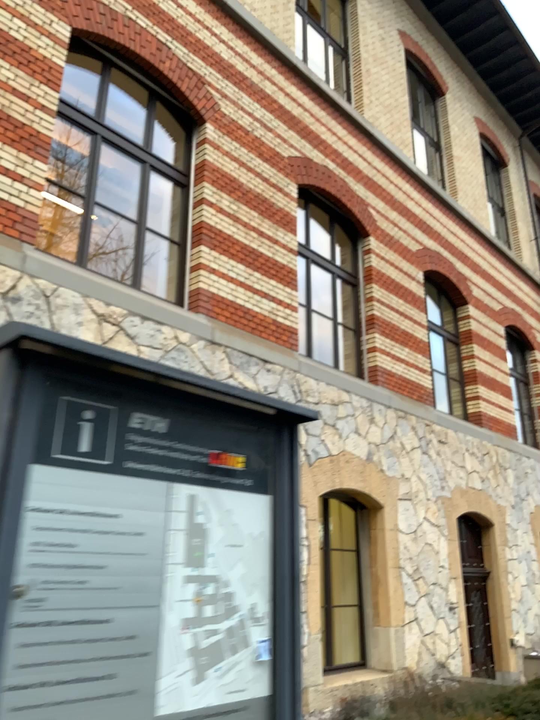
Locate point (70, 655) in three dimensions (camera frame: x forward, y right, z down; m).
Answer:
(1.39, -0.46, 0.70)

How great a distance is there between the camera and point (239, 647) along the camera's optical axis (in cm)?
177

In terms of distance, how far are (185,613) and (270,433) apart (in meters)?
0.65

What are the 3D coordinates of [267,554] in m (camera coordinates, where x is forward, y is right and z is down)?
(1.94, -0.01, 0.65)

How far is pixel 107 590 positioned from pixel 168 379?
1.89 feet

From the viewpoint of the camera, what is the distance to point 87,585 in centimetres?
147

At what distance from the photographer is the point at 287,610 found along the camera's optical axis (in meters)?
1.90

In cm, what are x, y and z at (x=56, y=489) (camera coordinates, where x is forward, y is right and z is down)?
(147, -52, 33)

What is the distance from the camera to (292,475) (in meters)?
2.07

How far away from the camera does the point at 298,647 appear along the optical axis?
1.88 m

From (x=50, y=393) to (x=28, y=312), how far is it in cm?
334

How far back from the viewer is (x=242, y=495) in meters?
1.93

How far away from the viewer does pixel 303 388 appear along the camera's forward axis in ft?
7.34

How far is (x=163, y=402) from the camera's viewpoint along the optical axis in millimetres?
1783

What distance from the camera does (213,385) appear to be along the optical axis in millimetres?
1830
